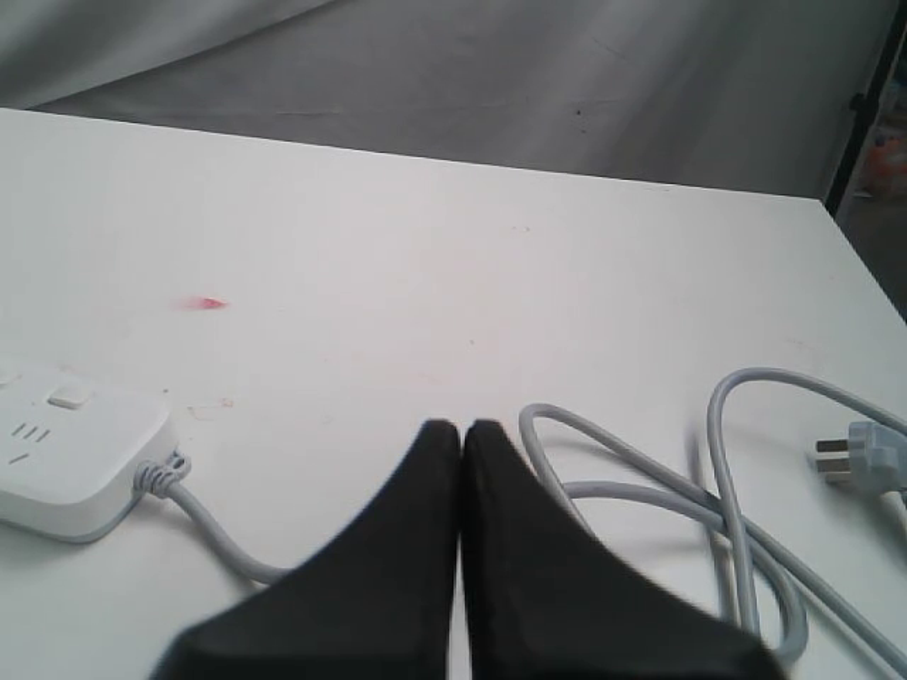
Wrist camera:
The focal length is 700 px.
(1) Compute the distance along the gripper's forward axis from the finger tips to the plug @ (856,456).
A: 20cm B: 13cm
Solution: A
(2) Does the plug @ (856,456) appear on the left or right relative to the tool tip?
A: left B: right
Solution: B
